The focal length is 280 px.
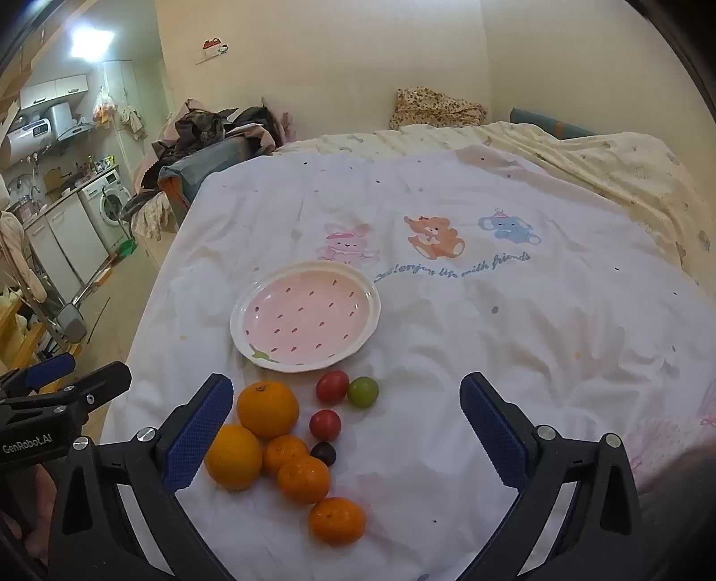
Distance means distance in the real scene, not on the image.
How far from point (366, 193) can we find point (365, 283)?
33.6 centimetres

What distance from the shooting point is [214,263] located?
468 millimetres

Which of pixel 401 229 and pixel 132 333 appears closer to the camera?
pixel 401 229

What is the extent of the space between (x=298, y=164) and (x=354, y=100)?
3.095 ft

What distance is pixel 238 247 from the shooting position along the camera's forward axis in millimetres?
503

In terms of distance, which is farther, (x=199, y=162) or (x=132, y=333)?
(x=132, y=333)

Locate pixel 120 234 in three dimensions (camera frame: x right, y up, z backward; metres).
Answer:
(-2.293, 0.634, -2.042)

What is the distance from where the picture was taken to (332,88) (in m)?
1.279

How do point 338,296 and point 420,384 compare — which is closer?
point 420,384

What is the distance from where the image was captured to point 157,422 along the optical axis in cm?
23.6

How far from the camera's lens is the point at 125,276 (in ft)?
5.278

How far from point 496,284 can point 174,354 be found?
446 mm

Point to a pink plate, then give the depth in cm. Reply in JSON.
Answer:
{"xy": [308, 315], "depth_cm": 37.7}

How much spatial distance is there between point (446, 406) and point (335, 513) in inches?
5.59

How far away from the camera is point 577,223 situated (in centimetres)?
43.0

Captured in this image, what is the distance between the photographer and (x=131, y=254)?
1.906 meters

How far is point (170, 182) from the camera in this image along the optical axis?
49.3 centimetres

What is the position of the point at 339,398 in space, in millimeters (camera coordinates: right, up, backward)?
(-7, -102, -264)
